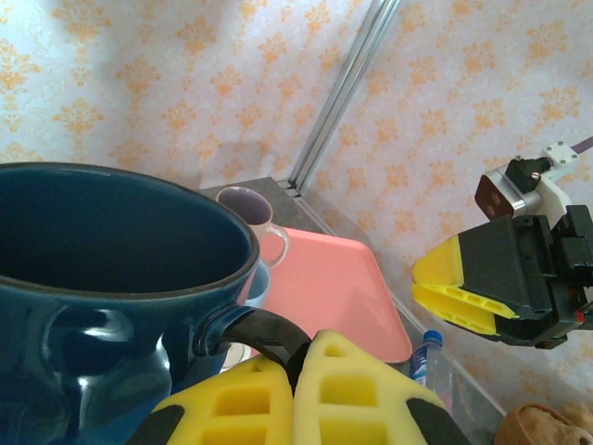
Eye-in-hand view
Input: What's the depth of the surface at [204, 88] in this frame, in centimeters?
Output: About 56.7 centimeters from the camera.
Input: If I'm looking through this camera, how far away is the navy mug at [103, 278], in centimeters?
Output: About 14.7 centimeters.
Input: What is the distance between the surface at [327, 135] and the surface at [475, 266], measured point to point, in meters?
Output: About 0.635 meters, straight-line.
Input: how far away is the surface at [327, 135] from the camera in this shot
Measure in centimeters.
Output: Estimated at 81.6 centimeters.
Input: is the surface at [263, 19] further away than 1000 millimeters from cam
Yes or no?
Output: No.
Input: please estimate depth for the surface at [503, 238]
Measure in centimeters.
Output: Maybe 22.6 centimeters.
